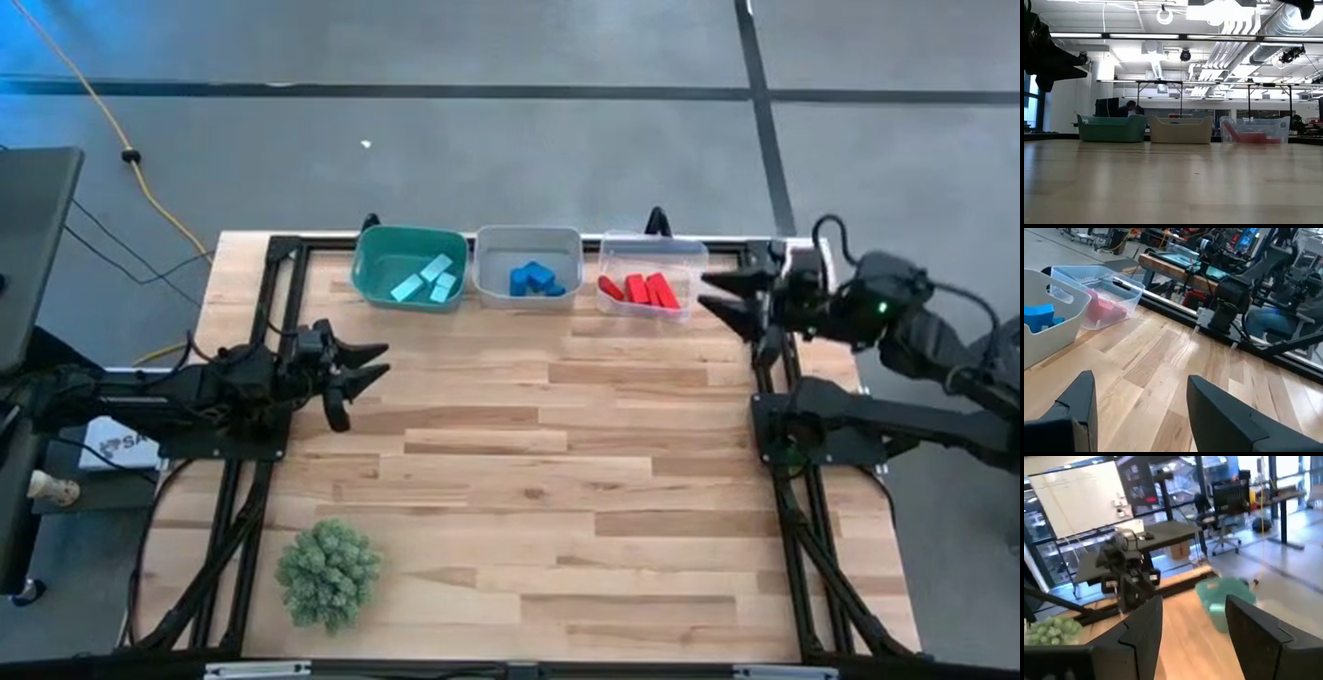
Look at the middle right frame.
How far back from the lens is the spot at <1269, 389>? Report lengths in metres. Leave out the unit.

0.577

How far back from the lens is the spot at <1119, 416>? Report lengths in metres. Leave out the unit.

0.326

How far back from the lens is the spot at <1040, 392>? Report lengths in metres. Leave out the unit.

0.303

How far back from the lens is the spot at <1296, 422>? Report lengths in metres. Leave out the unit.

0.490

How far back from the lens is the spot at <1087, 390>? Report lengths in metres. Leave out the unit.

0.078

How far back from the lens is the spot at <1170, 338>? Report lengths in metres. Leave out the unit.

0.621

